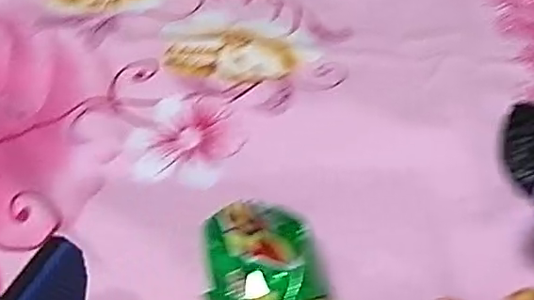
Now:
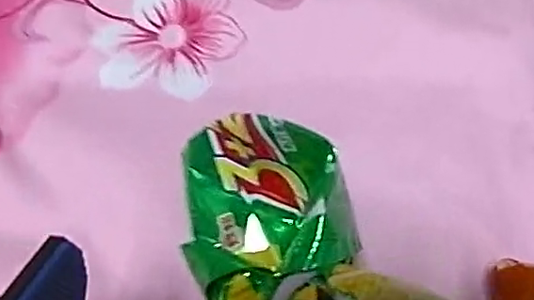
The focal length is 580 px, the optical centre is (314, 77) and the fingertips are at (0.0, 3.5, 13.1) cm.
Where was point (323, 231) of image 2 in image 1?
[303, 278]
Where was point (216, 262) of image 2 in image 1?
out of view
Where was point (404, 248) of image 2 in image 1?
[367, 292]
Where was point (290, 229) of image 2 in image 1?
[280, 279]
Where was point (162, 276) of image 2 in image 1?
out of view
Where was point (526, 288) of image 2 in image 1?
out of view
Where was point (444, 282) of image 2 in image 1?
out of view
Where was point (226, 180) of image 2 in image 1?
[233, 248]
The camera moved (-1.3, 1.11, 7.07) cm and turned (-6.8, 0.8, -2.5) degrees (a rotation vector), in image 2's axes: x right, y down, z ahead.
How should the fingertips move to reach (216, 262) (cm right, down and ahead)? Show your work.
Same point in image 1: out of view, so can't triangulate
Estimated depth: about 14.9 cm
Right of the camera: about -2.7 cm
Down from the camera: about 5.0 cm
Offset = (right, down, depth) - fingertips = (-2.7, 5.0, 14.9) - (0.0, 3.5, 13.1) = (-2.7, 1.5, 1.8) cm
Is that point where the fingertips would close? no
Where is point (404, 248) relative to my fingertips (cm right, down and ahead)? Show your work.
Same point in image 1: (367, 292)
Lens distortion: noticeable, but triangulation still works here
Without the rotation = (367, 292) rotated by (6.8, -0.8, 2.5) degrees = (349, 218)
Disparity in x = 349 - 404 = -55 px
Pixels from centre = 349 - 314 = 35 px
Depth = (focal length * move right - pixels from centre * move ahead) / disparity = (580 * (-1.3) - 35 * 7.07) / (-55) = (-754 - 247.45) / (-55) = -1001.45 / (-55) = 18.2 cm
Right of the camera: about 2.9 cm
Down from the camera: about 5.6 cm
Offset = (right, down, depth) - fingertips = (2.9, 5.6, 18.2) - (0.0, 3.5, 13.1) = (2.9, 2.1, 5.1) cm
Is that point where the fingertips would close? no
